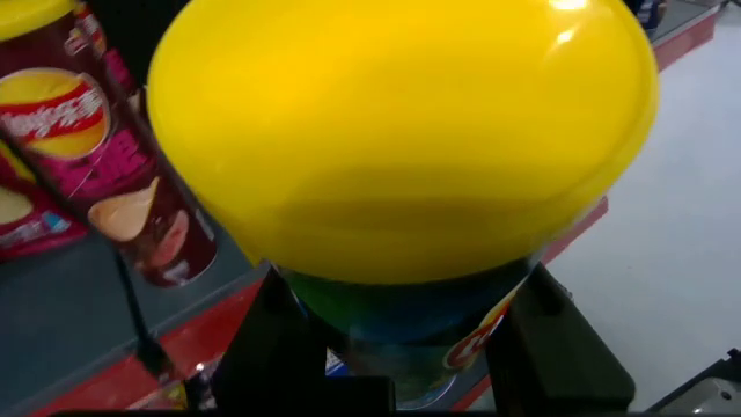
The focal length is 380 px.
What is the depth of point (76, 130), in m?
0.197
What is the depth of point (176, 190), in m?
0.259
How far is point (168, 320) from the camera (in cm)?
28.2
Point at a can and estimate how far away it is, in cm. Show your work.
Pixel: (71, 123)
Edges: (42, 173), (137, 115)
Apparent size = √((137 - 42)² + (173 - 115)²) = 111 px
Physical size ≈ 6.2 cm
Depth = focal length × physical size / apparent size = 380 × 6.2 / 111 = 21.2 cm
